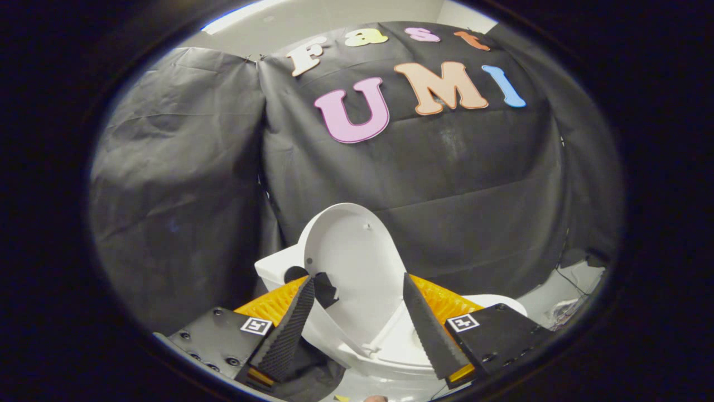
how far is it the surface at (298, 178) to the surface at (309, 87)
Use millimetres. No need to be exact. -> 517 mm
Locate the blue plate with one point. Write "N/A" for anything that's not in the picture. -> N/A
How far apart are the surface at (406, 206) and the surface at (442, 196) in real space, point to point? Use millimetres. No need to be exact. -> 147 mm
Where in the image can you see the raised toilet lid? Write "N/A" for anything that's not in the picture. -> (351, 268)
